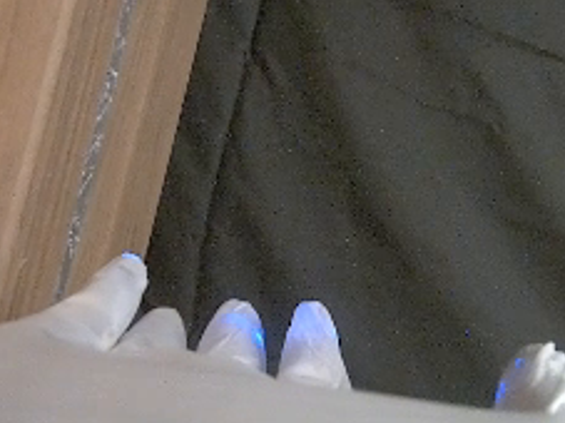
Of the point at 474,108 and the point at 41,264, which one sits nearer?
the point at 41,264

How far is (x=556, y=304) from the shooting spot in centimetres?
59.4

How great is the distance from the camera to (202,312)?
0.546m

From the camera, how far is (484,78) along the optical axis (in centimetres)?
61.7

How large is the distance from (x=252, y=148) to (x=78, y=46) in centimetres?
33.4

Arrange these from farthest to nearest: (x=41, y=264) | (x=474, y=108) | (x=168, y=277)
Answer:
(x=474, y=108) > (x=168, y=277) > (x=41, y=264)

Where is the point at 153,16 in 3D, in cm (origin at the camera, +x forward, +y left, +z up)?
(36.6, 8.3, 11.3)

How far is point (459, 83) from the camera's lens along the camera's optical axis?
612 millimetres

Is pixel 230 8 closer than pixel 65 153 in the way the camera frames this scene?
No

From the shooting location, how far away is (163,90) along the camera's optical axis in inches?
17.64

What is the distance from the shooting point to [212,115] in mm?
572

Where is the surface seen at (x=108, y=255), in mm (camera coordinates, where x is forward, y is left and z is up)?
(381, 122, -29)

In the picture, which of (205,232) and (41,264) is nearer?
(41,264)

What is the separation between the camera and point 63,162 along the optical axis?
10.07 inches

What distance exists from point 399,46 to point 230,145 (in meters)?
0.205

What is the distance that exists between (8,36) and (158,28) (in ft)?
0.703

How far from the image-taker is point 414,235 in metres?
0.583

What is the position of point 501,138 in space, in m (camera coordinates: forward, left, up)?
(0.610, -0.233, 0.069)

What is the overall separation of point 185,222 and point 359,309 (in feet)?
0.644

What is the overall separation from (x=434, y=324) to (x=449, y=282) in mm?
44

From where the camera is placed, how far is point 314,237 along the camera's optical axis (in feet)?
1.869

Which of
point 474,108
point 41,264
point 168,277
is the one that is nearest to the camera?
point 41,264

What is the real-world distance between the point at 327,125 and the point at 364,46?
89mm
